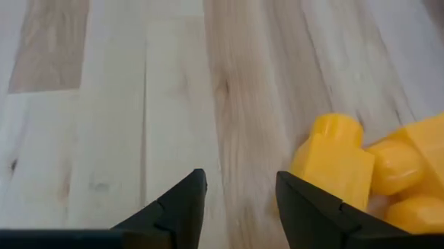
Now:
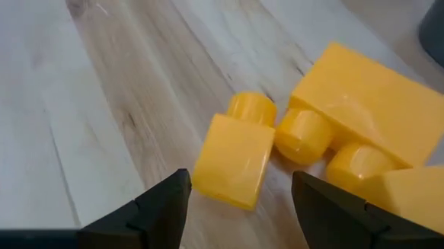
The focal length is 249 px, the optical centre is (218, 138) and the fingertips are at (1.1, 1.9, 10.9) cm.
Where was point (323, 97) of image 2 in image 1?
[427, 141]
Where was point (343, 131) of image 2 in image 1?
[431, 177]
